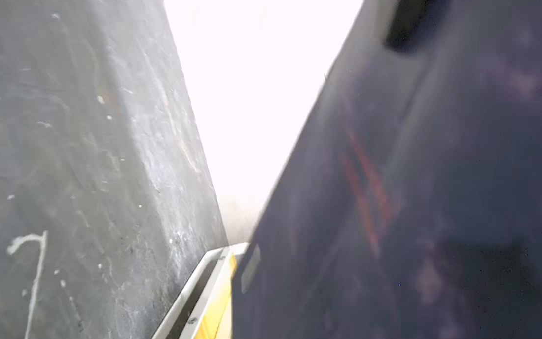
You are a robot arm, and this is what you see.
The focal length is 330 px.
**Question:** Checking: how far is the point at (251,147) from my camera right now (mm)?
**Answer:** I'd estimate 567 millimetres.

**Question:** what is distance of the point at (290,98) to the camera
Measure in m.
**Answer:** Roughly 0.562 metres.

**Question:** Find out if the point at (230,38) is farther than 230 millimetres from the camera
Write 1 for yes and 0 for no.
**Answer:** 1

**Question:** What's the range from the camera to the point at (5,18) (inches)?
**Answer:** About 7.9 inches.

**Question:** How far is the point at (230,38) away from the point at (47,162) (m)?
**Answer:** I'd say 0.412 metres.

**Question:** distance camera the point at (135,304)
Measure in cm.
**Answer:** Approximately 24.8 centimetres.

